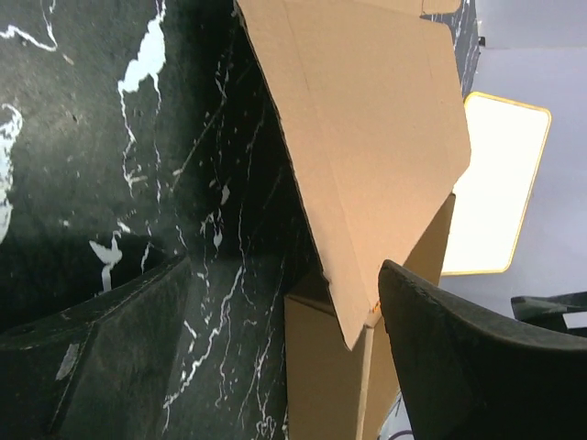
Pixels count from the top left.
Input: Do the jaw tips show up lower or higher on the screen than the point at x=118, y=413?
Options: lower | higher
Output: higher
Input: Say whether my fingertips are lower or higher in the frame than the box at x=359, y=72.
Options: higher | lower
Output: lower
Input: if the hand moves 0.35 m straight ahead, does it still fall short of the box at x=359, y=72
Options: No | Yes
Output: No
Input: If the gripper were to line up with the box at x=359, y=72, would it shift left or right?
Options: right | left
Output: right
